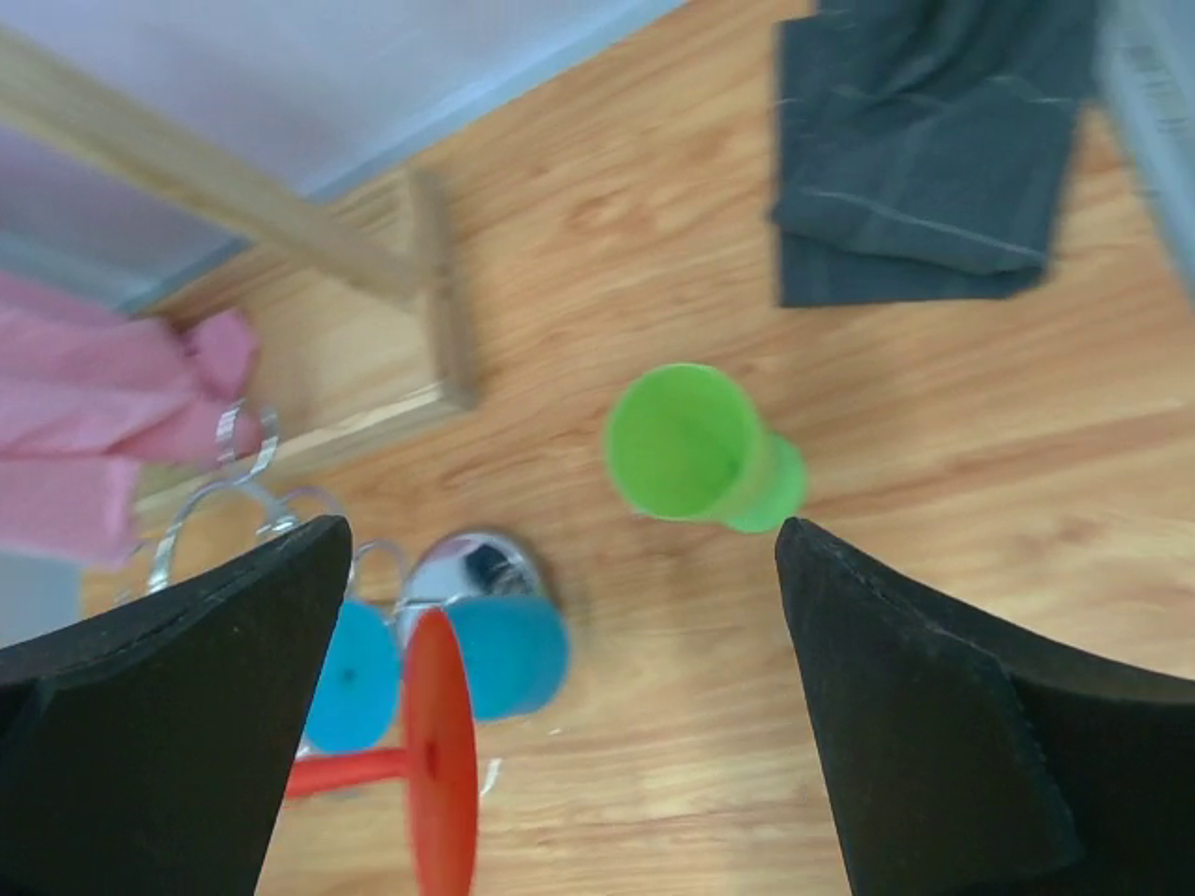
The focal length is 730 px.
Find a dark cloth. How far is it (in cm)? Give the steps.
Pixel: (927, 112)
Edge pixels: (779, 153), (1068, 153)
Size in pixels = 1068 - 779 = 289 px
True size: about 18.7 cm
Depth = focal length * true size / size in pixels = 730 * 18.7 / 289 = 47.2 cm
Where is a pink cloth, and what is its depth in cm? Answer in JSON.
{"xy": [105, 392], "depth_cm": 61.1}
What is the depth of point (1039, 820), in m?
0.065
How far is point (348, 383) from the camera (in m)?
0.718
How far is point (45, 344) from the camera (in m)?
0.639
